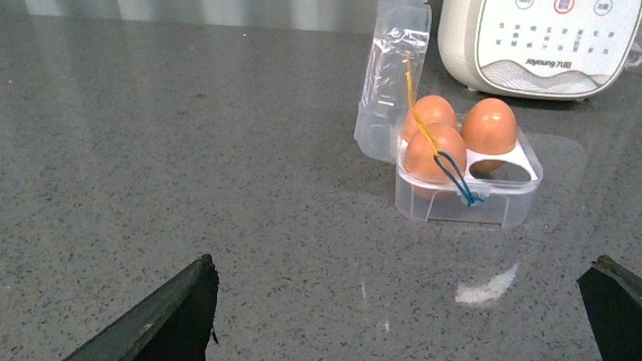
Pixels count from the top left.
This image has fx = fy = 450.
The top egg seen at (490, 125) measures 4 cm across.
